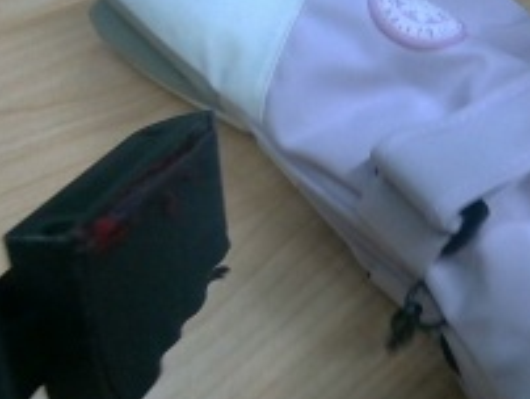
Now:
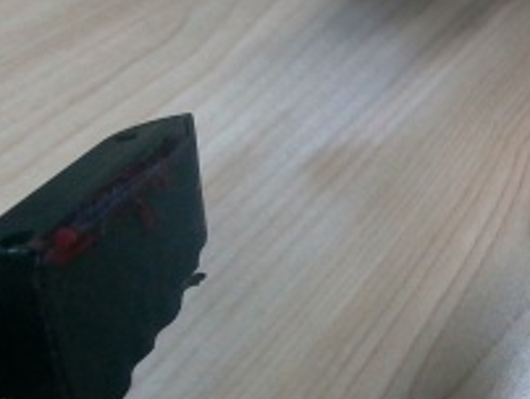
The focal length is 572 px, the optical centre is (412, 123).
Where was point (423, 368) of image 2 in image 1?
out of view
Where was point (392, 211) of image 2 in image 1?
out of view
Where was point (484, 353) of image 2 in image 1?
out of view
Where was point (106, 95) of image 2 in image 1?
hidden
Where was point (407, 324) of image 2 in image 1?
out of view
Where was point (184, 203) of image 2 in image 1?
on the gripper
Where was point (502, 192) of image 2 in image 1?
out of view
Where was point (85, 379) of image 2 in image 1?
on the gripper
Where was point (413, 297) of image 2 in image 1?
out of view
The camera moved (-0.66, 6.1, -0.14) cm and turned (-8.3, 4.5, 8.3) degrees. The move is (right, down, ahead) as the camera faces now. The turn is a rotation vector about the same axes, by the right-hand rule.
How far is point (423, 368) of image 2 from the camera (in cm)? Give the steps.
Match in image 1: out of view, so can't triangulate
Depth by eye ≈ 13.7 cm
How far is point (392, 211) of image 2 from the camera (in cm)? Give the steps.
Match in image 1: out of view, so can't triangulate
Depth by eye ≈ 16.0 cm
